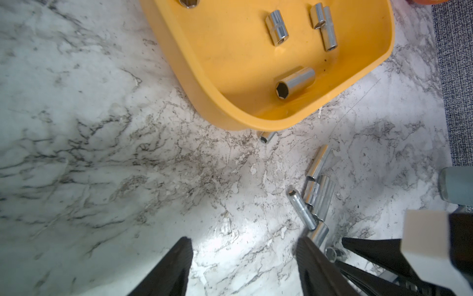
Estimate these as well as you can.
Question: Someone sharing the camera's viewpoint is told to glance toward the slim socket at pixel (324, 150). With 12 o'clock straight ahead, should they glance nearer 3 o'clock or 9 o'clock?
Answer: 3 o'clock

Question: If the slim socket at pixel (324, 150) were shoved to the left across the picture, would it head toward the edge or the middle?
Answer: the middle

